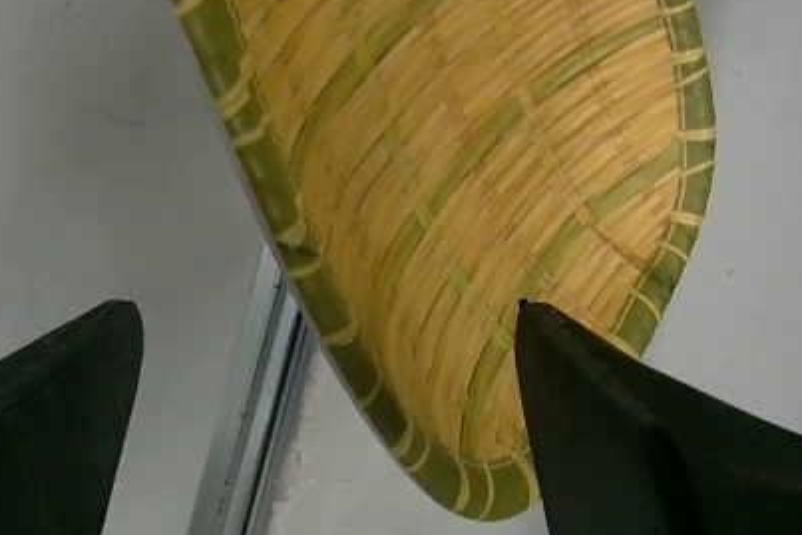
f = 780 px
[request] my fingertips and the woven plate seen at (460,94), less than 20 cm apart? Write 1 for yes and 0 for no.
[reply] 1
